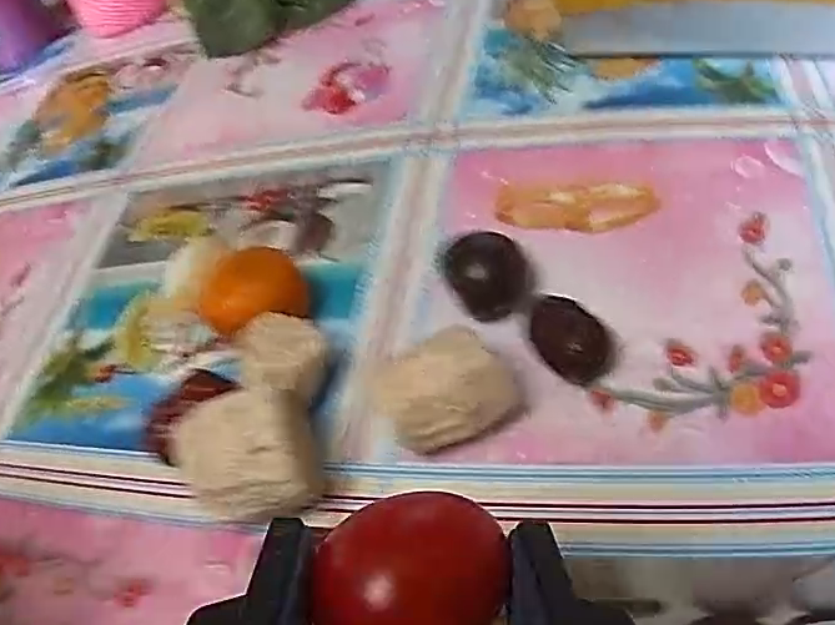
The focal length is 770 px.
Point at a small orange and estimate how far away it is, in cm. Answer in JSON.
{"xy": [257, 282], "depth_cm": 22.6}
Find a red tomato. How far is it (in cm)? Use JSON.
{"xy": [410, 580], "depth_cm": 10.6}
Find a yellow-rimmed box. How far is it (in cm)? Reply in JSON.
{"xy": [624, 0], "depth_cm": 26.9}
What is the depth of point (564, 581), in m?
0.100
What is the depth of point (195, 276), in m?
0.276
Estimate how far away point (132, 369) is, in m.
0.253
